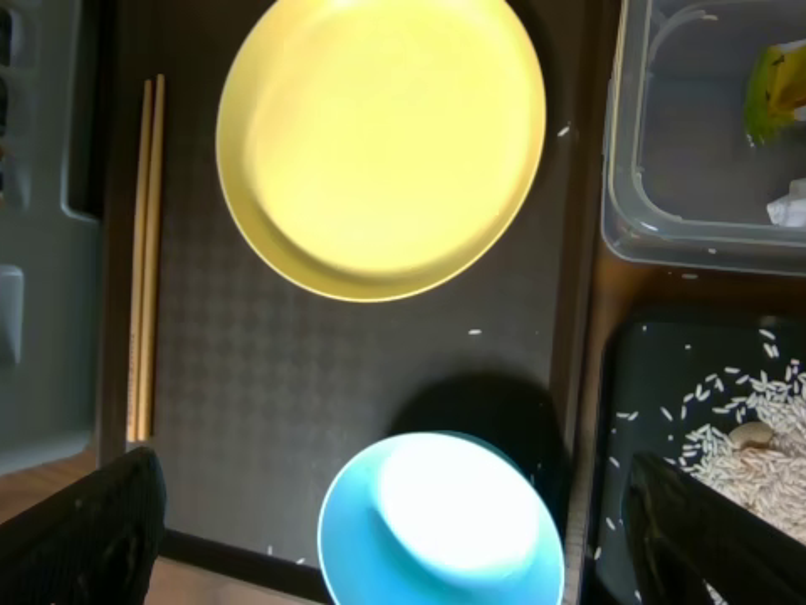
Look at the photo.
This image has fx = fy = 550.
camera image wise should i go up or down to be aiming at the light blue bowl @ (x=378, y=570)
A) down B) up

A) down

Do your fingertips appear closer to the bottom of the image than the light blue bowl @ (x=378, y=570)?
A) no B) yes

A) no

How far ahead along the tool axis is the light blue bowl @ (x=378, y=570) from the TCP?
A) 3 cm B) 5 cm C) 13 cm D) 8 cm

C) 13 cm

